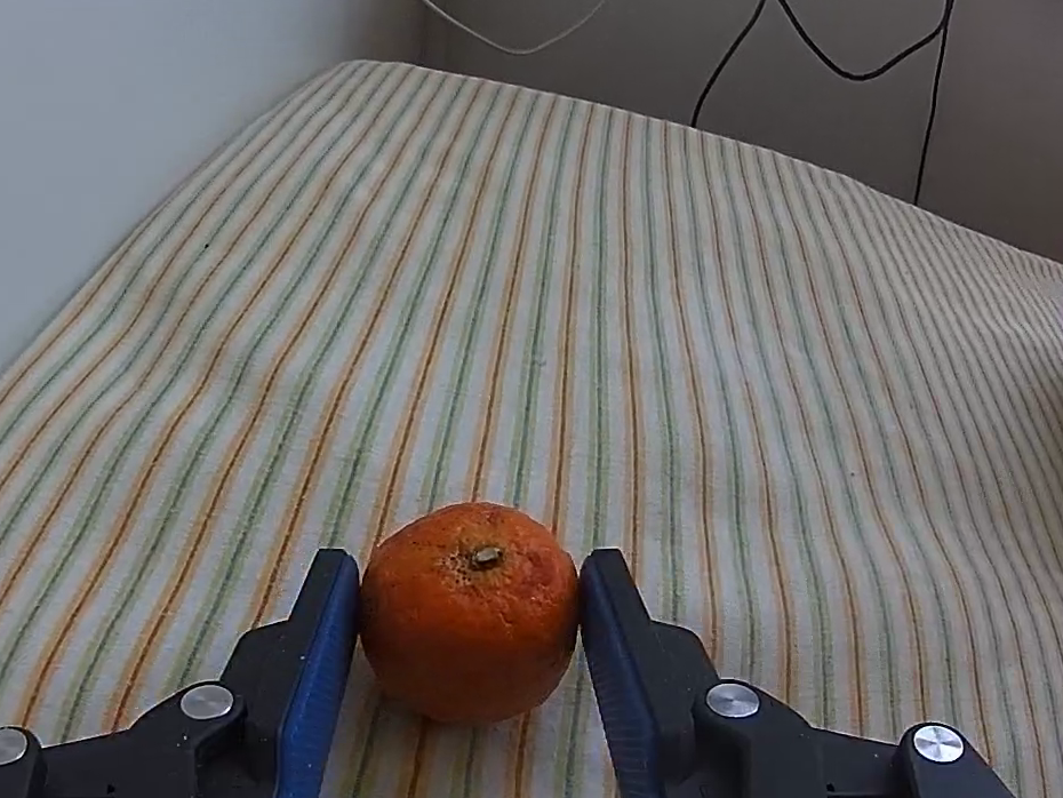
what depth is the striped cloth at (x=598, y=266) at
Report lengths in m. Leave out the unit.
0.220

Give me the width of the wrinkled tangerine at (x=468, y=622), please. Report lengths in m. Leave out the unit.
0.034

